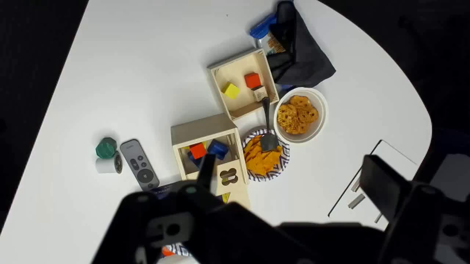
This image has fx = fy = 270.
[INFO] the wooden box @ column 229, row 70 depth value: 662 millimeters
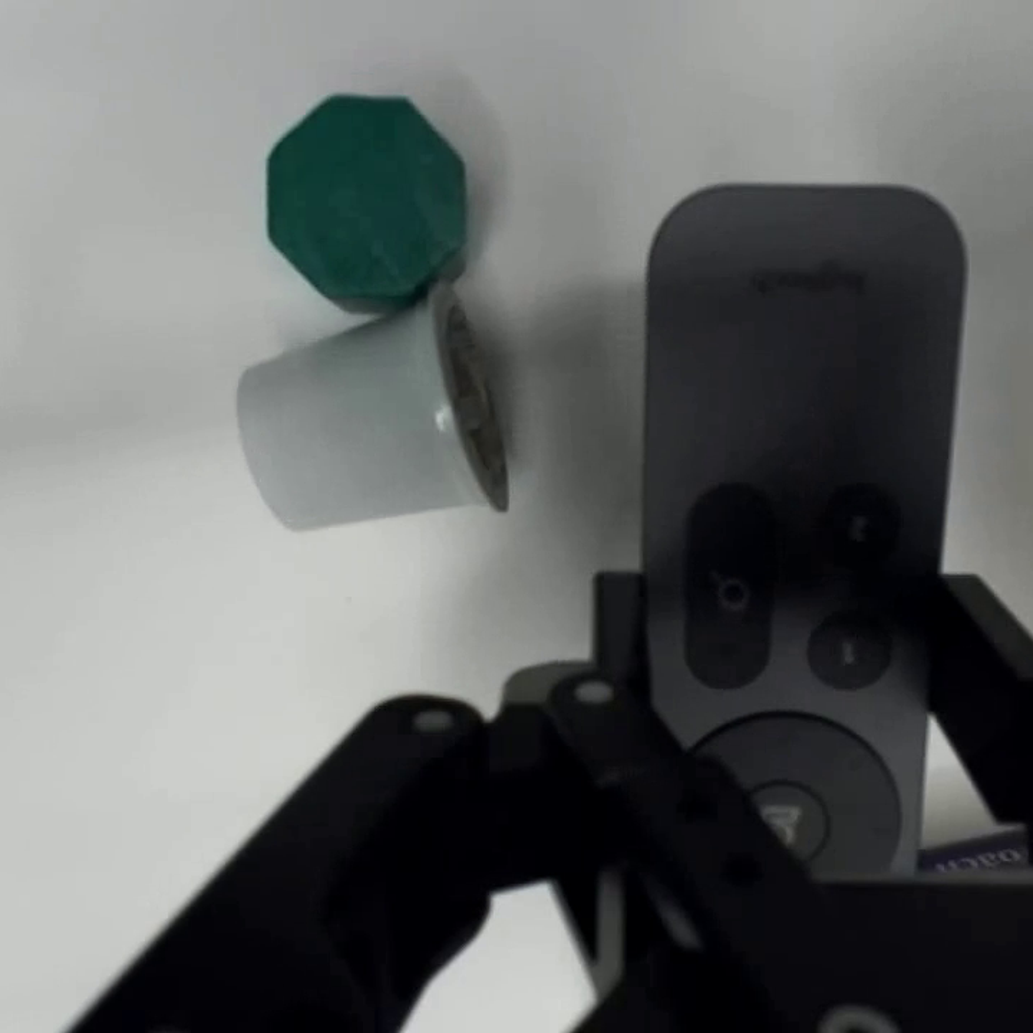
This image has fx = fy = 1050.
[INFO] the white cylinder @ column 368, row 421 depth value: 218 millimeters
